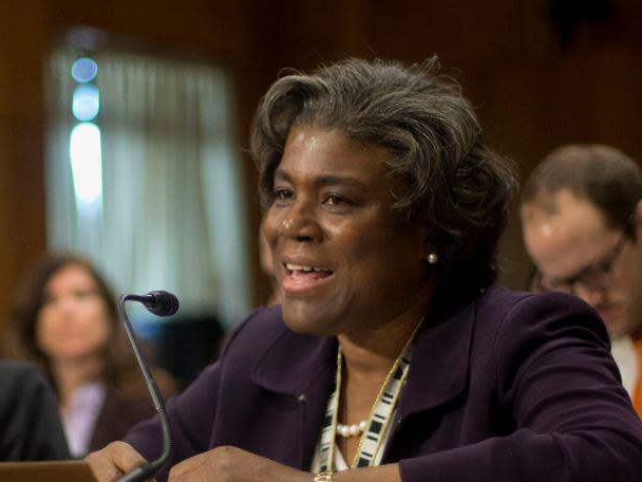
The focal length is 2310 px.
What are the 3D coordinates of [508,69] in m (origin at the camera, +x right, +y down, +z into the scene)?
(1.18, -1.08, 14.52)

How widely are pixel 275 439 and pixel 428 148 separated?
647 mm

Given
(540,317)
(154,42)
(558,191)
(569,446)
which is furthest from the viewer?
(154,42)

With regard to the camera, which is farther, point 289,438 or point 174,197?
point 174,197

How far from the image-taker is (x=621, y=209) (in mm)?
5901

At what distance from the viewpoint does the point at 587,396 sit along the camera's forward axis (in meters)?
3.42

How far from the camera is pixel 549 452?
3208 mm

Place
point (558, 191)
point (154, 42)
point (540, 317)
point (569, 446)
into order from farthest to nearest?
1. point (154, 42)
2. point (558, 191)
3. point (540, 317)
4. point (569, 446)

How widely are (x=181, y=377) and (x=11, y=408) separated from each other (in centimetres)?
957

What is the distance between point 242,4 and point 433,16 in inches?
105

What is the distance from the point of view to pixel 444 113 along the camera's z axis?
413 cm

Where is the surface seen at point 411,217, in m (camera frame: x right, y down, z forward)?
(0.16, -0.04, 4.10)

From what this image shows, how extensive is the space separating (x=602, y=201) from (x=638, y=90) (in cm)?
718

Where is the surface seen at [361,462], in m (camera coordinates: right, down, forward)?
(0.07, 0.39, 4.09)

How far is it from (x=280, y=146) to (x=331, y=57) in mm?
12547

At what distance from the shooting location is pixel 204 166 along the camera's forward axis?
17.9 metres

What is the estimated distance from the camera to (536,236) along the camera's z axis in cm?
598

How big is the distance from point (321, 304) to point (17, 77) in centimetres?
1200

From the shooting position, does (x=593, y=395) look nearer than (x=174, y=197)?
Yes

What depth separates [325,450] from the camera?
4211mm

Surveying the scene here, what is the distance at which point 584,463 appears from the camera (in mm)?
3189

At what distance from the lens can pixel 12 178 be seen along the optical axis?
51.7 ft

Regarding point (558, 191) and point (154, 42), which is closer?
point (558, 191)
